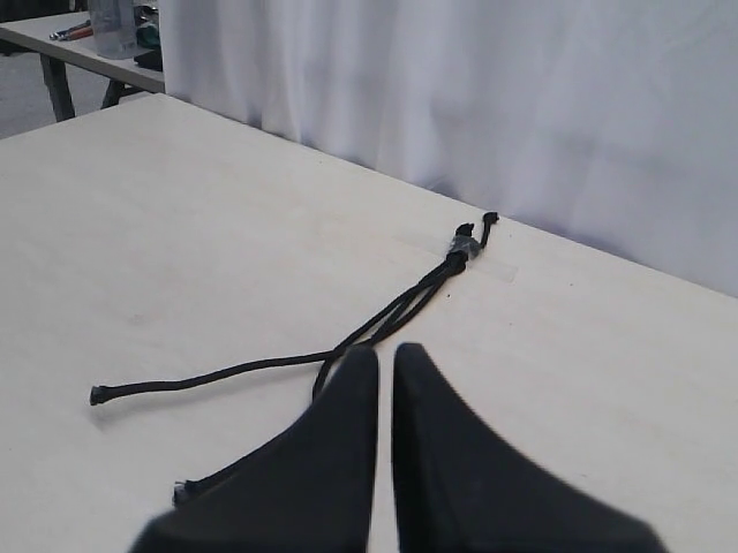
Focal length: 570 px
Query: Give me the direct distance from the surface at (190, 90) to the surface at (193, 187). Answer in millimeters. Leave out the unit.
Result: 296
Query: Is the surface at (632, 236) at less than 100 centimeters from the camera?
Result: Yes
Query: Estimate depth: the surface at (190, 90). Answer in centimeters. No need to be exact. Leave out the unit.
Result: 92
